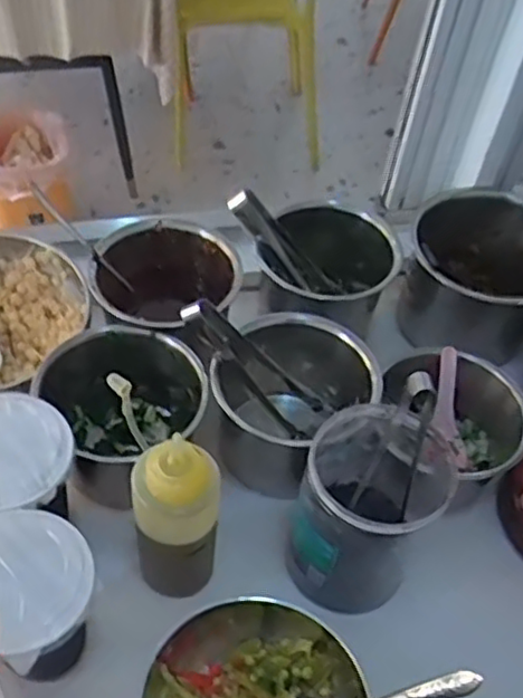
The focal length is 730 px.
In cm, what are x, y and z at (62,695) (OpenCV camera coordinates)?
(-14.6, 25.3, 49.1)

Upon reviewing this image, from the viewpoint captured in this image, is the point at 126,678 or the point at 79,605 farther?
the point at 126,678

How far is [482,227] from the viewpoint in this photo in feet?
2.56

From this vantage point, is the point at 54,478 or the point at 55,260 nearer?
the point at 54,478

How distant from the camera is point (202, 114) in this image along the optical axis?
2193 millimetres

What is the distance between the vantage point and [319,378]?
2.173 feet

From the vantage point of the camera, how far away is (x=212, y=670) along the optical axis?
1.598 ft

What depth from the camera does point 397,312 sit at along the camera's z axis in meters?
0.74

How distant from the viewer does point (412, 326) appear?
29.15 inches

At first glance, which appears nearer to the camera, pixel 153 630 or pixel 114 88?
pixel 153 630

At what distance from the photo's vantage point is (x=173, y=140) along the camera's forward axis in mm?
2047

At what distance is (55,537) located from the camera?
43.9 centimetres

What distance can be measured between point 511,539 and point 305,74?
1740 millimetres

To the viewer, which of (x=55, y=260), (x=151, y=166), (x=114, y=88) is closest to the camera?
(x=55, y=260)

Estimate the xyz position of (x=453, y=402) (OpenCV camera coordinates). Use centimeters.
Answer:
(16.6, 5.0, 64.5)

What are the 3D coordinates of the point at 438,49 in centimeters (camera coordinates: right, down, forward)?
(15.2, -25.4, 69.3)

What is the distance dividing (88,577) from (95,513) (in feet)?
0.53

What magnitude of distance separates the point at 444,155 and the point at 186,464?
0.44 m

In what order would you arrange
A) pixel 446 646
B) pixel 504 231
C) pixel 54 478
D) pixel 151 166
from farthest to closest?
1. pixel 151 166
2. pixel 504 231
3. pixel 446 646
4. pixel 54 478

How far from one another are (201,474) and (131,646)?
0.17 metres

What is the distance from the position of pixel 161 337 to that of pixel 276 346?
0.11 m

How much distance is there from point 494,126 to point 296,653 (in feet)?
1.61

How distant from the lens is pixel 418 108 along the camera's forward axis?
0.74 m
